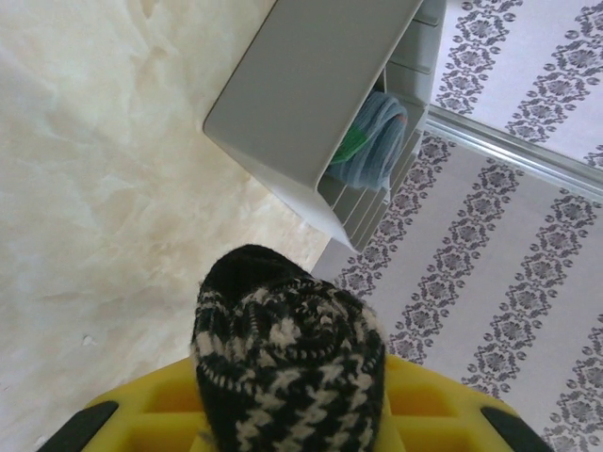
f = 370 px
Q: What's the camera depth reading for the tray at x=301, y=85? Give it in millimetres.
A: 199
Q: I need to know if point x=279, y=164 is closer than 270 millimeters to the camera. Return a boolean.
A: True
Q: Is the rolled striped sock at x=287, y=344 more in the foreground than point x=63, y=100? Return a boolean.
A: True
